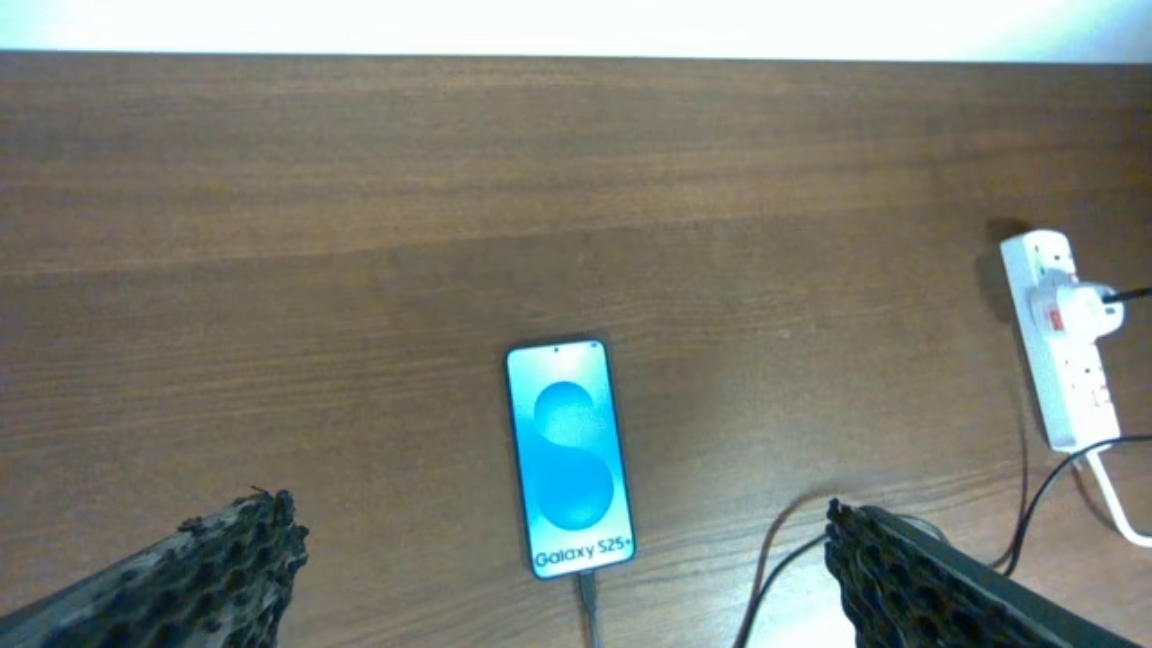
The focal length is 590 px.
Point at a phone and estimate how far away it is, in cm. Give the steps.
Position in the image: (566, 432)
Endpoints: (554, 344), (585, 569)
Size in pixels = √((585 - 554)² + (569 - 344)²) = 227 px
Physical size ≈ 15.7 cm
Distance = focal length · physical size / size in pixels = 590 · 15.7 / 227 = 40.8 cm
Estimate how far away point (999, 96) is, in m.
0.609
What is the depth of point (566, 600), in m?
0.402
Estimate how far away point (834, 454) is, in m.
0.478
